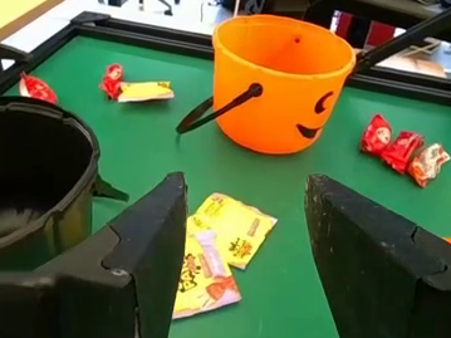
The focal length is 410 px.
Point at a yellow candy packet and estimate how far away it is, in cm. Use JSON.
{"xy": [141, 92], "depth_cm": 59.9}
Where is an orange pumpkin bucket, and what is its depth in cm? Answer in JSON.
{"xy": [282, 114], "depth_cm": 47.2}
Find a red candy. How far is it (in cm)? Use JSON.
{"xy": [376, 138], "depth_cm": 55.3}
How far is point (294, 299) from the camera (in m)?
0.369
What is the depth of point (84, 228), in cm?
30.6
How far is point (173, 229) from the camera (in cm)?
8.5
